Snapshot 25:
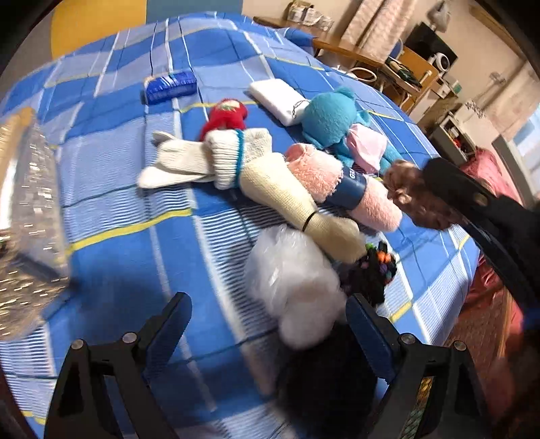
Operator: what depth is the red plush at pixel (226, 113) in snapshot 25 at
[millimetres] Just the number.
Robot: 163
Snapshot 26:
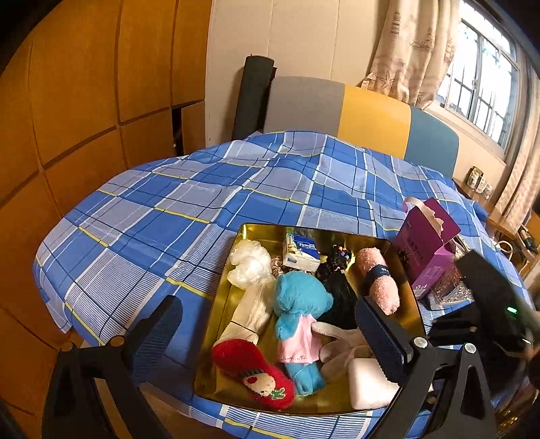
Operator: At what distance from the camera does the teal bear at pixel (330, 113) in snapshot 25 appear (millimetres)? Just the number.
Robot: 201
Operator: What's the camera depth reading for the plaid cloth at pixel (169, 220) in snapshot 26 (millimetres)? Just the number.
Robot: 426
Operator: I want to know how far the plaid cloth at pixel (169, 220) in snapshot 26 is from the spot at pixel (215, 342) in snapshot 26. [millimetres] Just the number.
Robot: 310
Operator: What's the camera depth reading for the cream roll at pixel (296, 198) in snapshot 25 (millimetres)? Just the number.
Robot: 150
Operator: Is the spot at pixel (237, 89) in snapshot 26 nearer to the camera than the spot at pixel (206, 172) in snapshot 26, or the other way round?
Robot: spot at pixel (206, 172) in snapshot 26
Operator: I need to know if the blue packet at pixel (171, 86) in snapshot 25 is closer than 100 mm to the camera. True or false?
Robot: false
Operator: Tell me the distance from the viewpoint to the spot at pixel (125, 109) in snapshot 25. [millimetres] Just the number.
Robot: 195
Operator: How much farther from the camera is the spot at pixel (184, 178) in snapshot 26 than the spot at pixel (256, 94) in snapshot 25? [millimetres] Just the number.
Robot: 336
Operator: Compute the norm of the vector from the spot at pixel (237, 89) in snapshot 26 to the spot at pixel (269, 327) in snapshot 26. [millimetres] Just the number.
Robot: 1394
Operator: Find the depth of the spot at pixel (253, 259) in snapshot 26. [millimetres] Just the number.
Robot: 298
